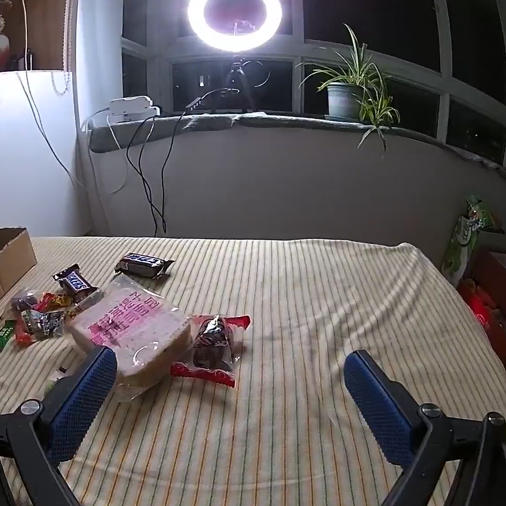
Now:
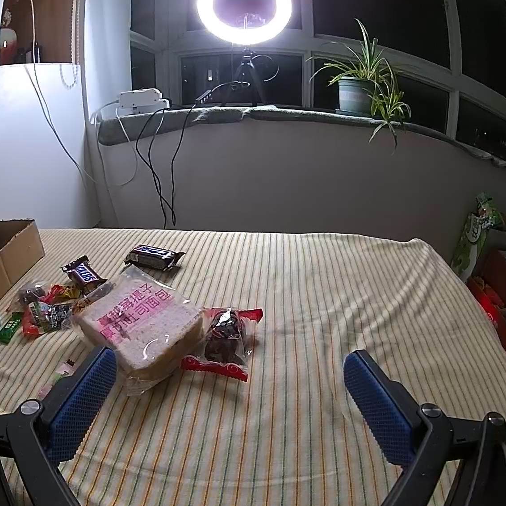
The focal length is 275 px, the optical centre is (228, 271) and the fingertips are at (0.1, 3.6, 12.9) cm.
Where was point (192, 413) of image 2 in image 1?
[181, 419]
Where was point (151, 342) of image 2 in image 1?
[141, 349]
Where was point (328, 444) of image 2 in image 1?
[315, 448]
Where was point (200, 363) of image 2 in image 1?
[188, 370]
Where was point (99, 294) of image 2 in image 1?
[90, 303]
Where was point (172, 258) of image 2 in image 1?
[161, 266]
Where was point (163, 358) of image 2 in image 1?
[152, 365]
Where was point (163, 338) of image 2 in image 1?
[152, 345]
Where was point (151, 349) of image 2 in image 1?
[141, 356]
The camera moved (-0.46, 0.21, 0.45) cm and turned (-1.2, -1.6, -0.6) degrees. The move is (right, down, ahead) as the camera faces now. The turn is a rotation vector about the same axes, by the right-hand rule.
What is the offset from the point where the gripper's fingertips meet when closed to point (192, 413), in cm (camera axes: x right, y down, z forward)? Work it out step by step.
Match in image 1: (181, 419)
Lens distortion: too large to triangulate
Depth ≈ 18.3 cm
Right of the camera ≈ -2.6 cm
Down from the camera ≈ 10.6 cm
Offset = (right, down, depth) - fingertips = (-2.6, 10.6, 18.3) - (0.1, 3.6, 12.9) = (-2.7, 7.0, 5.4) cm
Is that point where the fingertips would close? no
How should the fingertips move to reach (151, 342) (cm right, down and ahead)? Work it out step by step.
Match in image 1: (141, 349)
Lens distortion: small
With the camera's turn undone = (141, 349) rotated by (1.2, 1.6, 0.6) degrees = (149, 341)
Disparity in x = 149 - 151 = -2 px, too small to triangulate
Depth ≈ 20.7 cm
Right of the camera ≈ -6.0 cm
Down from the camera ≈ 5.7 cm
Offset = (right, down, depth) - fingertips = (-6.0, 5.7, 20.7) - (0.1, 3.6, 12.9) = (-6.1, 2.1, 7.8) cm
Is that point where the fingertips would close? no
